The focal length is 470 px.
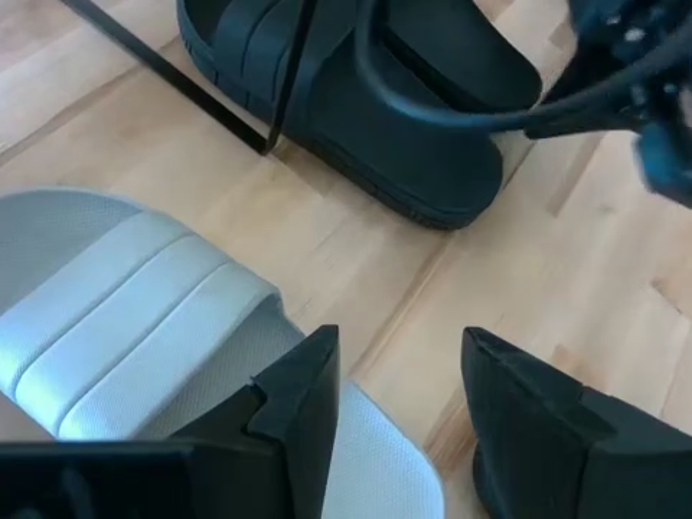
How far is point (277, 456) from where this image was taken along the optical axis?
56 millimetres

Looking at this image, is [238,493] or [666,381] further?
[666,381]

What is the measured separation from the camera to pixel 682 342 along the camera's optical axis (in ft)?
1.097

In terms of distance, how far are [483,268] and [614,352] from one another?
112mm

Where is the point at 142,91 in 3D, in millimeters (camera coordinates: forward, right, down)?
(281, -121, -100)

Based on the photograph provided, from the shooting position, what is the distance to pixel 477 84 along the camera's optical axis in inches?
12.69

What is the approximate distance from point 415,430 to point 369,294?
0.267 ft

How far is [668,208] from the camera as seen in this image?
0.376 m

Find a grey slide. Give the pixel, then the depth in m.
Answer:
(113, 332), 0.183 m

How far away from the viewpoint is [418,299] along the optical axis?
0.287m

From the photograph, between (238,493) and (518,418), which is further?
(518,418)

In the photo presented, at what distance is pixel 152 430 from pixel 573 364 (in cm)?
25.7

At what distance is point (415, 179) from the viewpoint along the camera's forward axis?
28.7 centimetres

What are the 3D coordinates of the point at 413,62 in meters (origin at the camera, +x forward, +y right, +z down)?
(0.312, 0.045, -0.132)

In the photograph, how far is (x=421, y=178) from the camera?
0.289 metres

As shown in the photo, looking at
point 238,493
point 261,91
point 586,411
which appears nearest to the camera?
point 238,493

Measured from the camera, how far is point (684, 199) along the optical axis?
227mm
